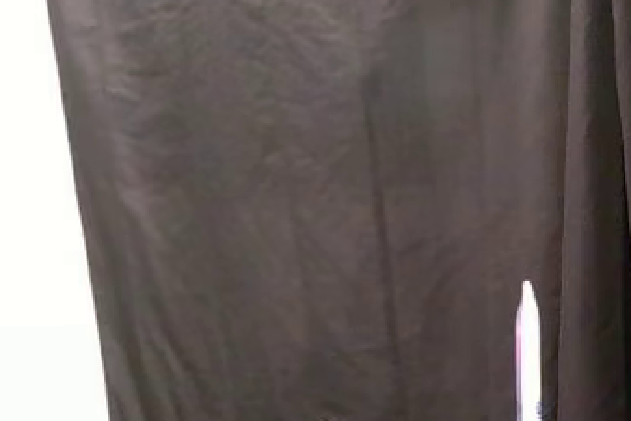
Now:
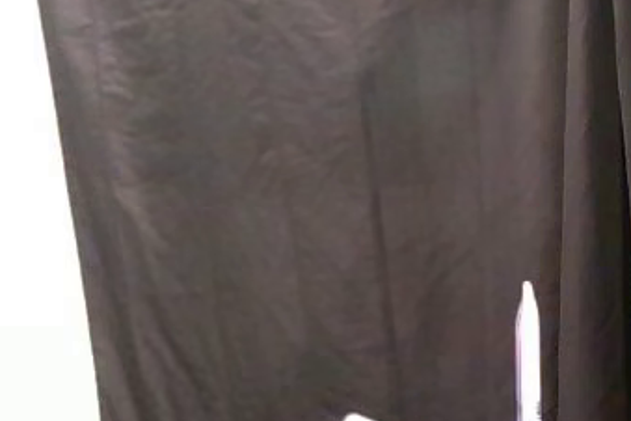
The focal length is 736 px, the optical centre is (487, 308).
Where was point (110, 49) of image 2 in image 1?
[116, 51]
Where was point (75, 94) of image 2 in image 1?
[82, 95]
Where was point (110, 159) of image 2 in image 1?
[116, 160]
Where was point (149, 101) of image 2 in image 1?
[155, 103]
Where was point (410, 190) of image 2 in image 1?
[412, 193]
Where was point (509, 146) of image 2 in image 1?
[511, 148]
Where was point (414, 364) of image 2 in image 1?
[415, 366]
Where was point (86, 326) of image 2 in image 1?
[92, 326]
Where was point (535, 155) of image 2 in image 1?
[536, 158]
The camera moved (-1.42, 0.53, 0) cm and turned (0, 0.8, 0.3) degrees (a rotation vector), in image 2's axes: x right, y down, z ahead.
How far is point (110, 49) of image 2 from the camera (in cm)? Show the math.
Same point in image 1: (116, 51)
Lens distortion: small
Corrected for the turn = (116, 51) rotated by (0, -0.8, -0.3) degrees = (102, 51)
Disparity in x = 102 - 110 = -8 px, too small to triangulate
Depth ≈ 140.9 cm
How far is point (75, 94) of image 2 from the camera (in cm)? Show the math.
Same point in image 1: (82, 95)
Lens distortion: small
Corrected for the turn = (82, 95) rotated by (0, -0.8, -0.3) degrees = (67, 95)
Disparity in x = 67 - 75 = -8 px, too small to triangulate
Depth ≈ 144.1 cm
